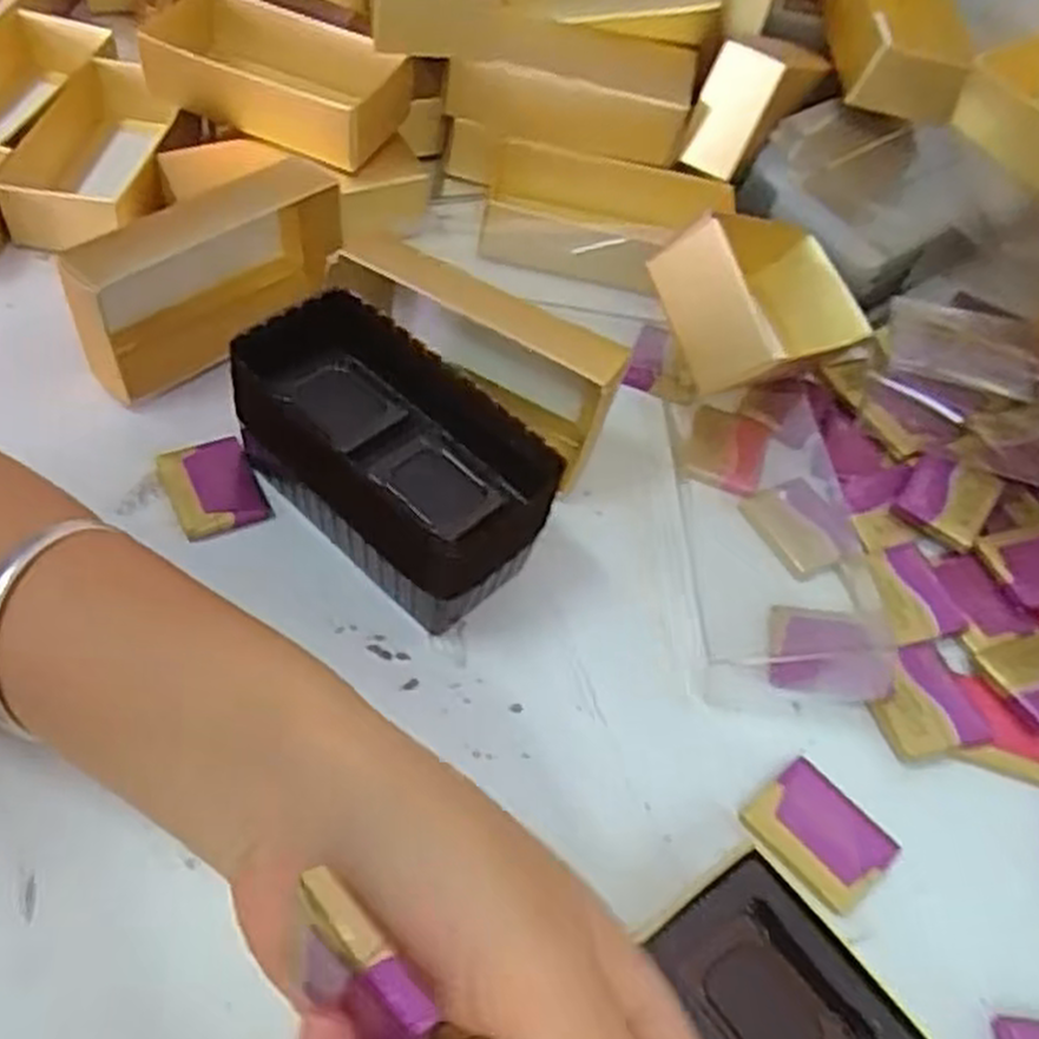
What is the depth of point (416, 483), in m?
0.302
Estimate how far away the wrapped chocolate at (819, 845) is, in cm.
28.8
